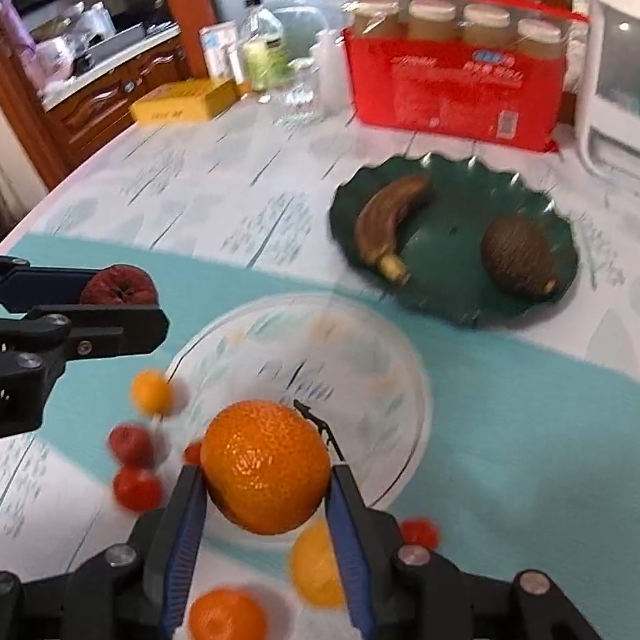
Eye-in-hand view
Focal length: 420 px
Q1. Would the kiwi lead if the kiwi and the apple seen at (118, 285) got reeled in toward the camera together?
A1. no

Q2. If a detector's box for the apple landed squarely on the kiwi, is the box displaced to the right or left of where it belongs?
A2. right

Q3. Should the photographer's focus distance for the banana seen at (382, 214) be set nearer or farther compared with that for the apple?
A3. farther

Q4. After releasing the banana, which way in the camera image should the wrist move to get to the apple, right or left?
A4. left

Q5. Sweeping your gaze from the left side of the picture, which of the orange seen at (265, 459) or the kiwi would you notice later?
A5. the kiwi

Q6. If someone looked at this image through the back of the sheet, on which side of the orange seen at (265, 459) would they see the banana, left or right?
A6. left

